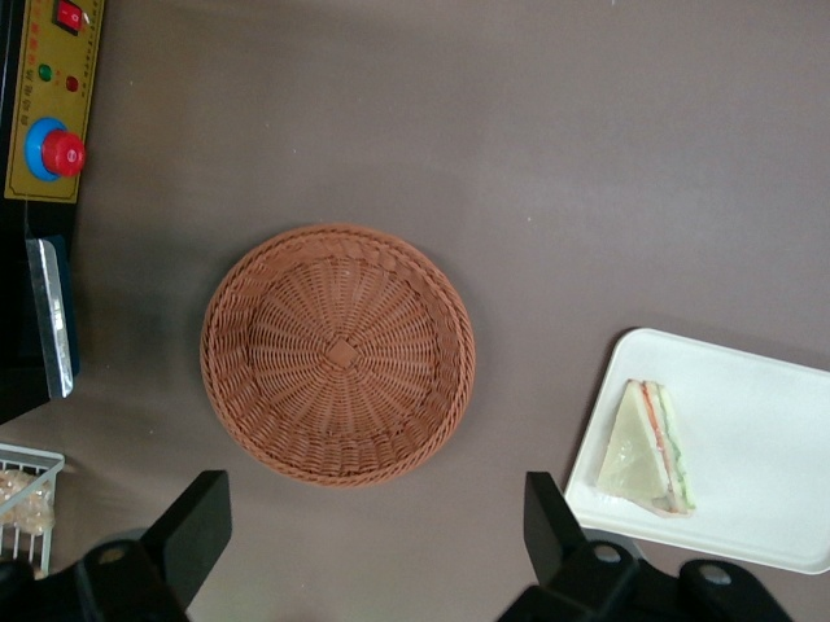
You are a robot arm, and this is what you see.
(1) Please work out how wide the basket at pixel (x=339, y=350) is.
Solution: 29.1 cm
(2) How far back from the lens is the sandwich?
Solution: 55.6 cm
